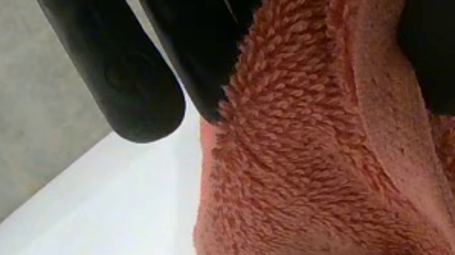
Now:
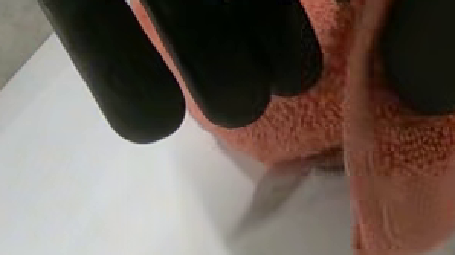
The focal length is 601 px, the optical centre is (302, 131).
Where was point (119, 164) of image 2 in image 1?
out of view
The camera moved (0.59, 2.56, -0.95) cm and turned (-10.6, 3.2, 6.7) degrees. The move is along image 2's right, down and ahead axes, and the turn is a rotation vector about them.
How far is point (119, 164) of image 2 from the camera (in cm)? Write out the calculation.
Match in image 1: out of view, so can't triangulate
Depth by eye ≈ 30.0 cm
